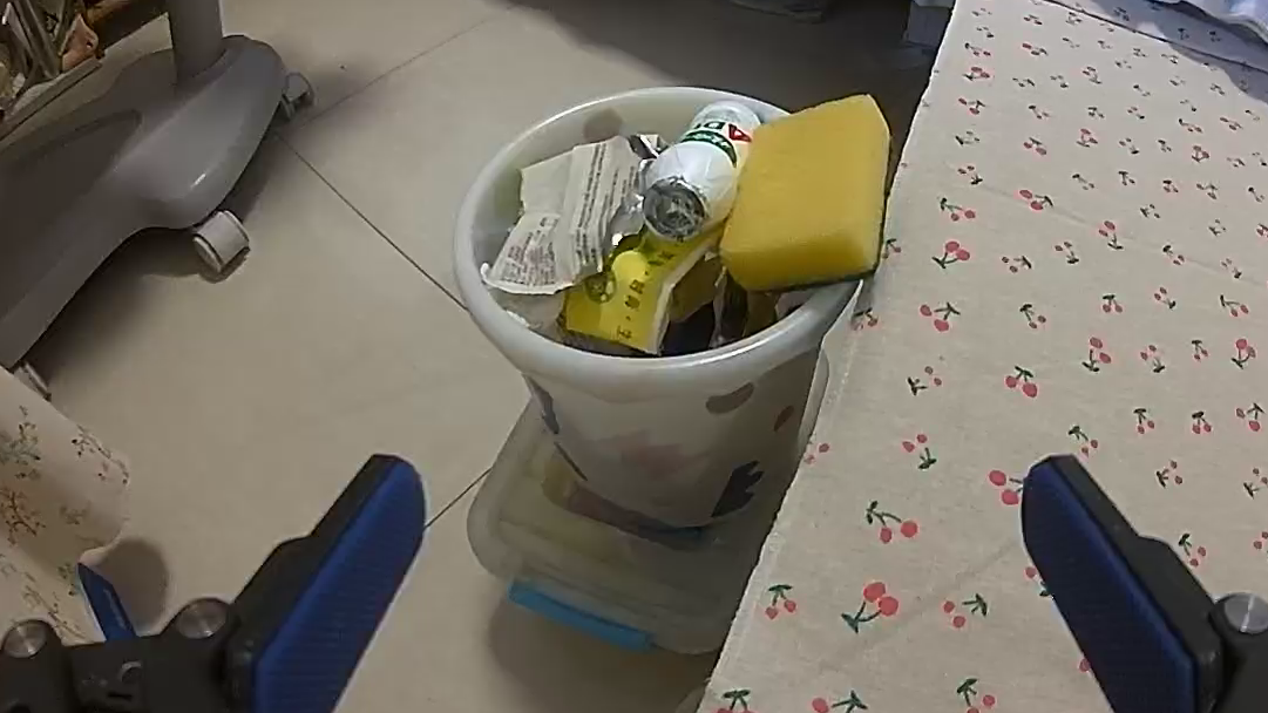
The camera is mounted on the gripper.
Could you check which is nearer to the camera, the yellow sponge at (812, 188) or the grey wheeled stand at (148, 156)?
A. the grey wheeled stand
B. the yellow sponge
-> B.
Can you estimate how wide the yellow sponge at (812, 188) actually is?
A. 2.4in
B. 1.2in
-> A.
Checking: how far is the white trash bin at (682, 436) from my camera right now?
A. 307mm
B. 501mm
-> A.
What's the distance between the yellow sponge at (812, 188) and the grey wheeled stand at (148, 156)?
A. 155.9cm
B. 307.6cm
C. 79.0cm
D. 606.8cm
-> C.
